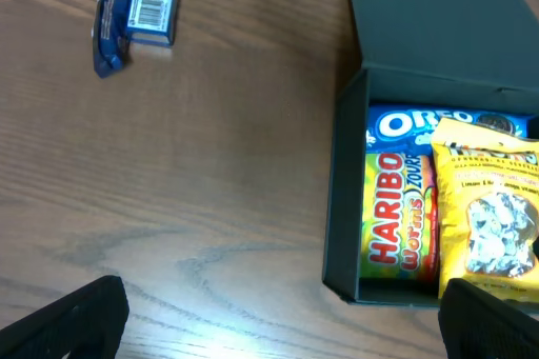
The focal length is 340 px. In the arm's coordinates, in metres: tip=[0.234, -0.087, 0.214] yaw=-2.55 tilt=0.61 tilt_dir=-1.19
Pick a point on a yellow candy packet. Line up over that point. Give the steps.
Yellow candy packet: at (486, 160)
Spot straight below the gripper: (242, 244)
Error right in the image: about 0.208 m
Error up in the image: about 0.077 m
Image right, in the arm's axes = (cos(yaw), sin(yaw)) = (cos(-2.55), sin(-2.55)) = (-0.830, -0.558)
Image up, in the arm's axes = (-sin(yaw), cos(yaw)) = (0.558, -0.830)
Move = error right * image right + error up * image up = 0.208 * (-0.830, -0.558) + 0.077 * (0.558, -0.830) = (-0.130, -0.180) m
Target = tip + move = (0.234, -0.087) + (-0.130, -0.180) = (0.104, -0.267) m
Distance to move = sqrt((-0.130)^2 + (-0.180)^2) = 0.222 m
Lined up to begin with (within 0.02 m)? 0.222 >= 0.02, so no
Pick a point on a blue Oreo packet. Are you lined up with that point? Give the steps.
Blue Oreo packet: at (400, 123)
Spot straight below the gripper: (242, 244)
Error right in the image: about 0.133 m
Error up in the image: about 0.108 m
Image right, in the arm's axes = (cos(yaw), sin(yaw)) = (cos(-2.55), sin(-2.55)) = (-0.830, -0.558)
Image up, in the arm's axes = (-sin(yaw), cos(yaw)) = (0.558, -0.830)
Move = error right * image right + error up * image up = 0.133 * (-0.830, -0.558) + 0.108 * (0.558, -0.830) = (-0.050, -0.164) m
Target = tip + move = (0.234, -0.087) + (-0.050, -0.164) = (0.184, -0.251) m
Distance to move = sqrt((-0.050)^2 + (-0.164)^2) = 0.171 m
Lined up (within 0.02 m)? 0.171 >= 0.02, so no
